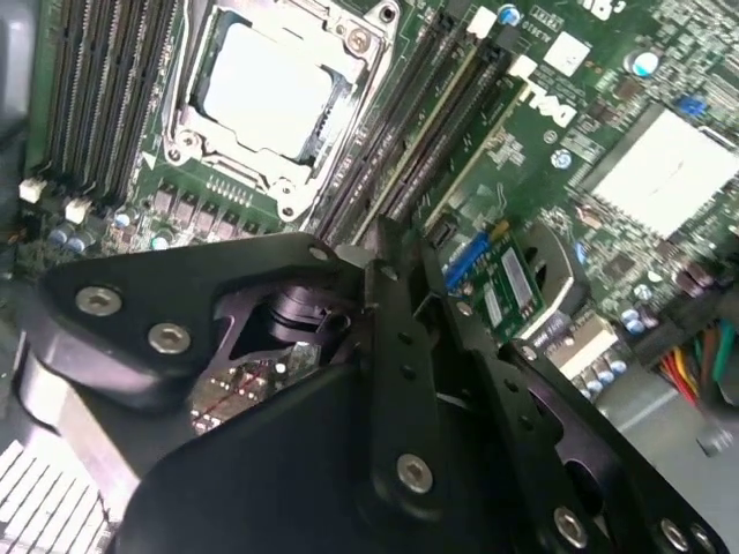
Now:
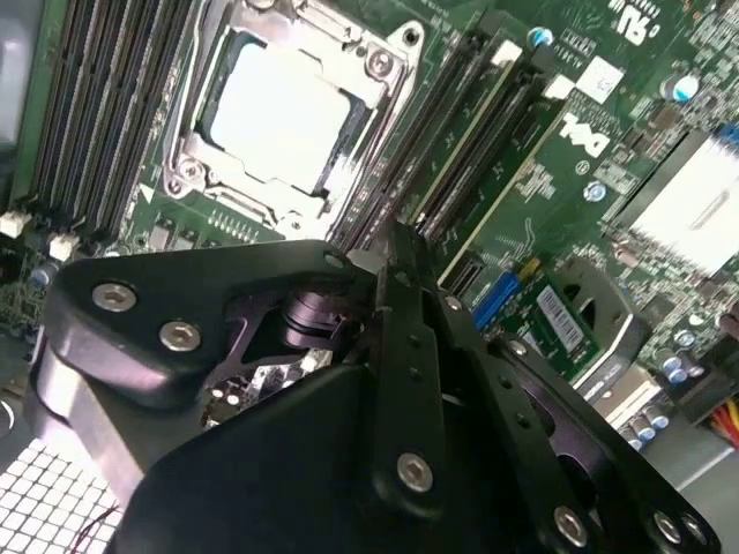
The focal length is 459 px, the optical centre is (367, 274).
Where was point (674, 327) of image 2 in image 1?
[634, 282]
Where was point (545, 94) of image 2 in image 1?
[510, 71]
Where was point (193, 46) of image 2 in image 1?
[184, 24]
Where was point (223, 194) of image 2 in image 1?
[219, 162]
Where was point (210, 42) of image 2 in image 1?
[200, 20]
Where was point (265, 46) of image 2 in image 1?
[250, 25]
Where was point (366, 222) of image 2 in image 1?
[350, 186]
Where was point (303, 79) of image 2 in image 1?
[287, 55]
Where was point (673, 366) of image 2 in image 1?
[631, 317]
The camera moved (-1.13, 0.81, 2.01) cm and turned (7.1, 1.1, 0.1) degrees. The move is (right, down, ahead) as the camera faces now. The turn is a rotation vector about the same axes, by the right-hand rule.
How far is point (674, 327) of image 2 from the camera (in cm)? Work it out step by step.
Match in image 1: (634, 282)
Lens distortion: small
Without the rotation = (634, 282) rotated by (-7.1, -1.1, -0.1) degrees = (625, 338)
Shift in x = 625 − 674 = -49 px
Pixels from centre = 625 − 367 = 258 px
Depth = (focal length × move right − pixels from centre × move ahead) / shift = (459 × (-1.13) − 258 × 2.01) / (-49) = (-518.67 − 518.58) / (-49) = -1037.25 / (-49) = 21.2 cm
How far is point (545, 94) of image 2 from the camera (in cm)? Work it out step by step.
Match in image 1: (510, 71)
Lens distortion: small
Without the rotation = (510, 71) rotated by (-7.1, -1.1, -0.1) degrees = (494, 136)
Shift in x = 494 − 545 = -51 px
Pixels from centre = 494 − 367 = 127 px
Depth = (focal length × move right − pixels from centre × move ahead) / shift = (459 × (-1.13) − 127 × 2.01) / (-51) = (-518.67 − 255.27) / (-51) = -773.94 / (-51) = 15.2 cm
